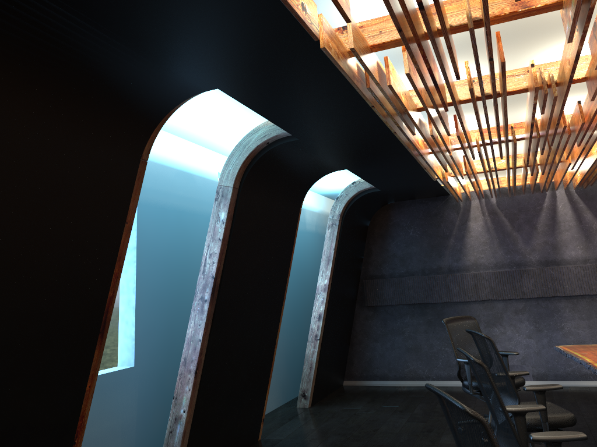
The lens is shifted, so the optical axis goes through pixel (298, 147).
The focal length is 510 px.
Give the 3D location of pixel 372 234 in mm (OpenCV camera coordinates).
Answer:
(1346, 1595, 9260)

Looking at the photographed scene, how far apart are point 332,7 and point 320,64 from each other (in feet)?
1.92

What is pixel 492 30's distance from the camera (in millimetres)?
4089

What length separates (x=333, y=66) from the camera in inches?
129

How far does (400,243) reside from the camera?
29.7 ft

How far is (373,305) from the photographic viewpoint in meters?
8.96

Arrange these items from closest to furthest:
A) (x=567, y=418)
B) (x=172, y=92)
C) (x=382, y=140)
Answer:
(x=172, y=92) → (x=567, y=418) → (x=382, y=140)

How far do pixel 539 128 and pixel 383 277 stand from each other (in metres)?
4.60

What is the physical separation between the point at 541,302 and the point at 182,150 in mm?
6013

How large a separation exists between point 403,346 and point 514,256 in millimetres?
2372

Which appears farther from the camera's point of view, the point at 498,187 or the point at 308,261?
the point at 308,261

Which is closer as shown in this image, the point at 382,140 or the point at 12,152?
the point at 12,152

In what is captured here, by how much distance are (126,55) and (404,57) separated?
1.67m

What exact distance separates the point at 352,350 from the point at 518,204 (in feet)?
12.4

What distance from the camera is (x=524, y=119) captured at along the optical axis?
6.52 metres

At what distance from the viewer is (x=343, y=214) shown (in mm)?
7947

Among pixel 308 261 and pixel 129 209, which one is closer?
pixel 129 209

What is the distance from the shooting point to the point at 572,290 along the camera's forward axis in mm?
7876

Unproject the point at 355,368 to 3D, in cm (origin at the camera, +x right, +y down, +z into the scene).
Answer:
(99, 385, 885)

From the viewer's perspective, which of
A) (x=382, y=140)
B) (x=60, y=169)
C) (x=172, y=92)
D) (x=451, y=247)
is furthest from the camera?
(x=451, y=247)

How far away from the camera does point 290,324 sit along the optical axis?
8.39m

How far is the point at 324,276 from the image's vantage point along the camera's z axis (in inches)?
304

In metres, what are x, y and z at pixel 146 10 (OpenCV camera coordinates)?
(-0.75, -0.67, 2.51)
